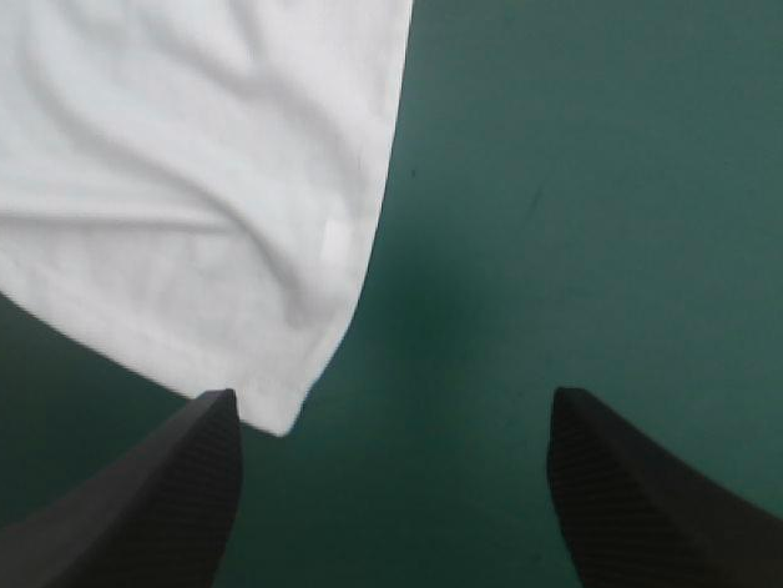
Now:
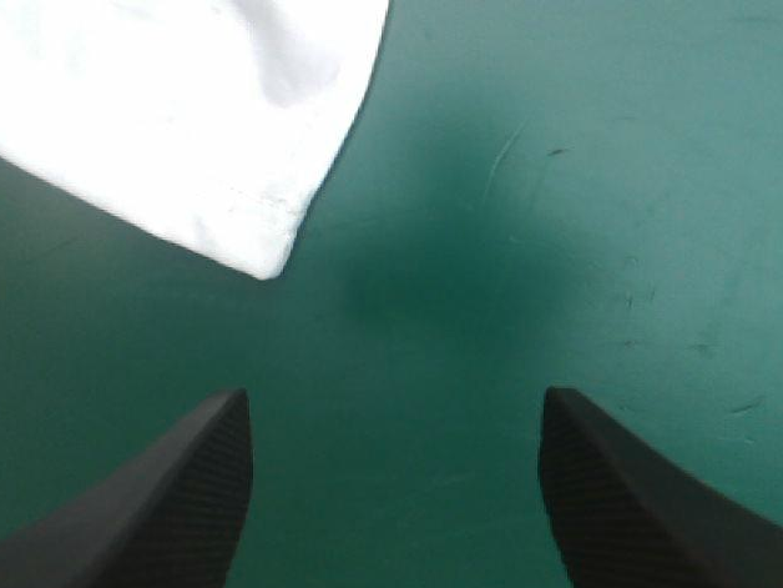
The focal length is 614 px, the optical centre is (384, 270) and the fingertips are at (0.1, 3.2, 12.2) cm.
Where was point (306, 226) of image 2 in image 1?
[308, 401]
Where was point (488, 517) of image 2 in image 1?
out of view
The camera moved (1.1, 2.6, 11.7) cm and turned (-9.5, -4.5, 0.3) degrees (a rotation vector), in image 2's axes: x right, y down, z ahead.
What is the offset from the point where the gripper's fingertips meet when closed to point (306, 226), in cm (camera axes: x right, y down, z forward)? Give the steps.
Match in image 1: (308, 401)
Lens distortion: small
Corrected for the turn = (308, 401) rotated by (9.5, 4.5, -0.3) degrees = (358, 297)
Shift in y = 297 - 226 = 71 px
Pixels from centre = 297 - 270 = 27 px
Depth = (focal length × move down - pixels from centre × move ahead) / shift = (614 × 2.6 - 27 × 11.7) / 71 = (1596.4 - 315.9) / 71 = 1280.5 / 71 = 18.0 cm
Right of the camera = (x - centre x) × depth / focal length = (306 - 384) × 18.0 / 614 = -2.3 cm
Down from the camera = (y - centre y) × depth / focal length = (226 - 270) × 18.0 / 614 = -1.3 cm
Offset = (right, down, depth) - fingertips = (-2.3, -1.3, 18.0) - (0.1, 3.2, 12.2) = (-2.4, -4.5, 5.8) cm
Between the fingers? no
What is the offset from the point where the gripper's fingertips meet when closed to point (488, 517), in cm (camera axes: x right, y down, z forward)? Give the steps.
Match in image 1: out of view, so can't triangulate
Depth ≈ 19.8 cm
Right of the camera = (x - centre x) × depth / focal length = (488 - 384) × 19.8 / 614 = 3.4 cm
Down from the camera = (y - centre y) × depth / focal length = (517 - 270) × 19.8 / 614 = 8.0 cm
Offset = (right, down, depth) - fingertips = (3.4, 8.0, 19.8) - (0.1, 3.2, 12.2) = (3.3, 4.8, 7.6) cm
Between the fingers? no
